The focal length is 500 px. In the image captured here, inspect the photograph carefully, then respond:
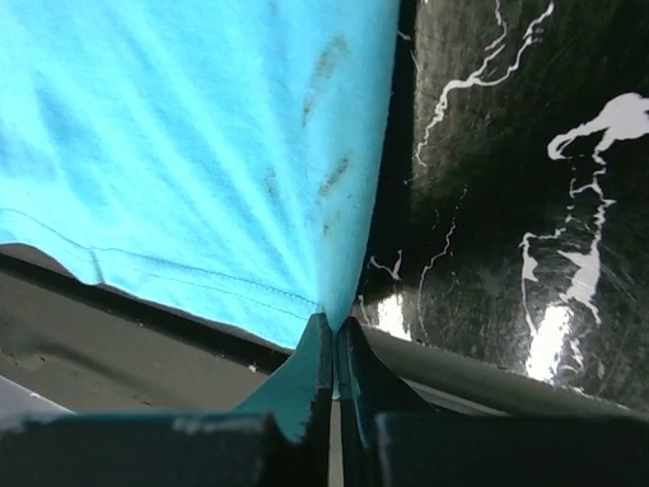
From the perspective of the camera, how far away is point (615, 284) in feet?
0.374

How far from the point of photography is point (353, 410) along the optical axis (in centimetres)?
8.0

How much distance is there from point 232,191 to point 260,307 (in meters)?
0.042

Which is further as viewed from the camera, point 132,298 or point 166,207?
point 132,298

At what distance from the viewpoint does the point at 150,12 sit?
0.423 feet

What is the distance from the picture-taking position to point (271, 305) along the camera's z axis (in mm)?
164

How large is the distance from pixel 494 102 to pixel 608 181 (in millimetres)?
29

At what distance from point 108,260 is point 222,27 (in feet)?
0.376

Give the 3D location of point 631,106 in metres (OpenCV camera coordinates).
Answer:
(0.059, -0.026, 0.094)

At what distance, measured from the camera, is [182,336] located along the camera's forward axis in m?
0.221

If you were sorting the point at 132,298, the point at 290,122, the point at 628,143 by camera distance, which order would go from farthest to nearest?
the point at 132,298 > the point at 290,122 > the point at 628,143

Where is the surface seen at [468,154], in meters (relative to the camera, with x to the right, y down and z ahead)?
(0.033, -0.020, 0.115)

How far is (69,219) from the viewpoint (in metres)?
0.196

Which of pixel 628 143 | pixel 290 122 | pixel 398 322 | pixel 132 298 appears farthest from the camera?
pixel 132 298

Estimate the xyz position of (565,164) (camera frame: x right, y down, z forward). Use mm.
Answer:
(52, -17, 106)

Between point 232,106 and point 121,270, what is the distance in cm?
9.9

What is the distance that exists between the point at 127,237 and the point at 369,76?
11.6cm

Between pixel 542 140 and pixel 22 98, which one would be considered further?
pixel 22 98

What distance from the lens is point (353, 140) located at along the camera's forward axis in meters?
0.117

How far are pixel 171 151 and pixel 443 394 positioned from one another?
0.117 meters

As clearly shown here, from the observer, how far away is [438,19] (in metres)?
0.102

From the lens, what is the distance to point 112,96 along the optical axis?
152 millimetres

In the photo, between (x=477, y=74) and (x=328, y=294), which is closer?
(x=477, y=74)
